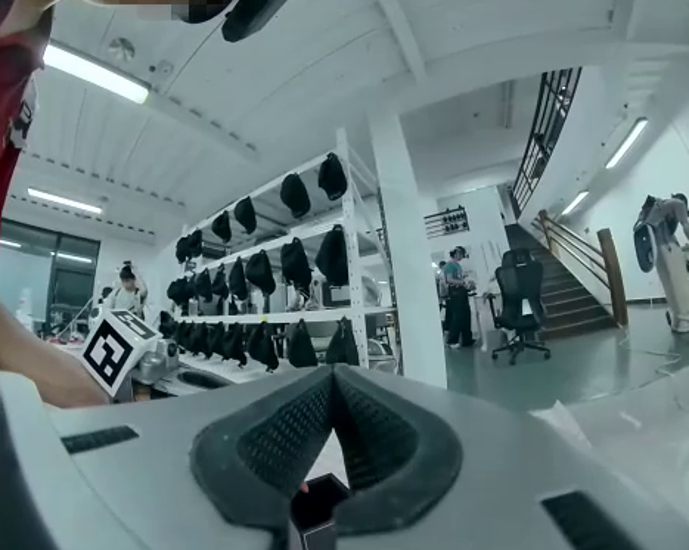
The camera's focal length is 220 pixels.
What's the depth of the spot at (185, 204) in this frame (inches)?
122.5 inches
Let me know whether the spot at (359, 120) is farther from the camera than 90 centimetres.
yes
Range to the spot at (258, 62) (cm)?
123.5 centimetres
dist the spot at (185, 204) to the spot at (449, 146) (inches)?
266.6 inches
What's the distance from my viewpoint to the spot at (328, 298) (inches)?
49.5 inches
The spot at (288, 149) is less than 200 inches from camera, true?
yes
